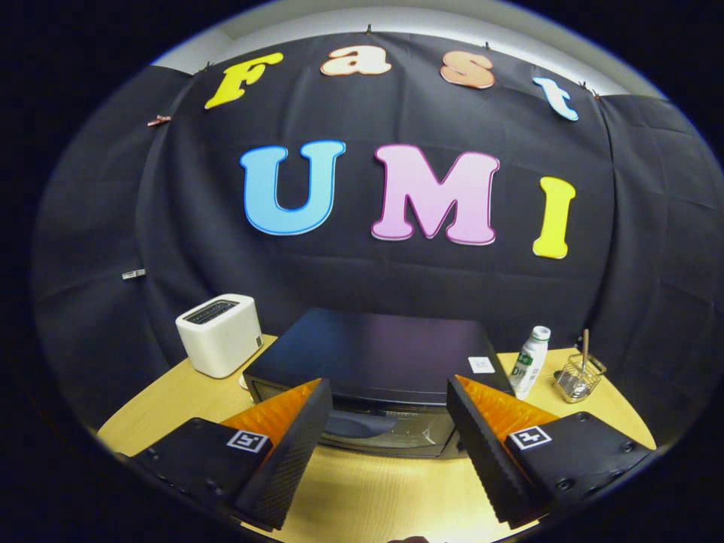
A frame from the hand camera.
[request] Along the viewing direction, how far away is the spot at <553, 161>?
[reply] 0.61 metres.
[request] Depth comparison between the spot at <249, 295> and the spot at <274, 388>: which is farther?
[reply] The spot at <249, 295>.
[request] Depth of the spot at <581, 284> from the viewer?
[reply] 0.70 metres.
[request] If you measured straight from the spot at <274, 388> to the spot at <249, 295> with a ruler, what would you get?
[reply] 0.60 metres.
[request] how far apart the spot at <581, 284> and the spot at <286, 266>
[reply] 1.11 metres.
